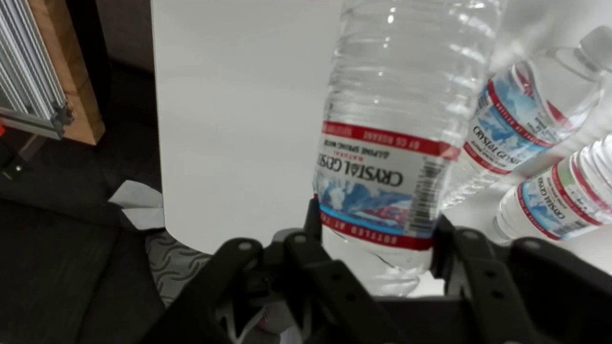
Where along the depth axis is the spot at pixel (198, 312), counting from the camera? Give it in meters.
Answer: 0.086 m.
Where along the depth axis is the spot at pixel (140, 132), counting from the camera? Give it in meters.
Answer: 1.254 m.
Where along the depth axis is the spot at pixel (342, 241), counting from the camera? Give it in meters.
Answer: 0.134 m.
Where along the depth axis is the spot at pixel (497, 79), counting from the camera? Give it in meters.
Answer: 0.233 m.
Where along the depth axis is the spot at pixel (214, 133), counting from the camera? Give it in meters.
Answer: 0.370 m.
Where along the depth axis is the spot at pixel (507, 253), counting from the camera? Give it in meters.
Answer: 0.120 m.
